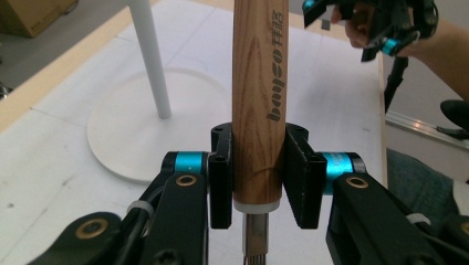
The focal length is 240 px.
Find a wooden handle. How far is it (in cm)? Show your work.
Pixel: (261, 14)
Edges: (233, 105), (285, 106)
Size in pixels = √((285 − 233)² + (106 − 105)²) = 52 px
True size ≈ 1.8 cm
Depth = focal length × true size / size in pixels = 240 × 1.8 / 52 = 8.3 cm
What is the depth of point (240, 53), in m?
0.084
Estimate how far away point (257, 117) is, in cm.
8.0
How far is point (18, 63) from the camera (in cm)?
125.1
